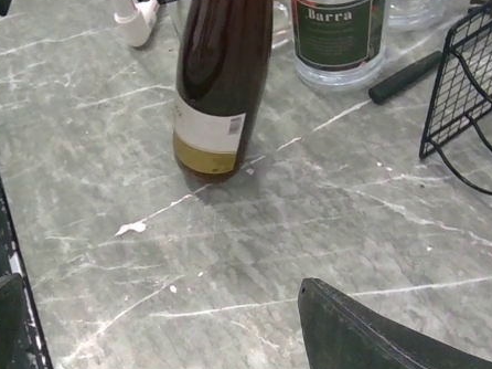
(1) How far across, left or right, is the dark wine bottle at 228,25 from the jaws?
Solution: 4.1 centimeters to the right.
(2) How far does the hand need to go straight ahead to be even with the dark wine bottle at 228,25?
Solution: 24.8 centimeters.
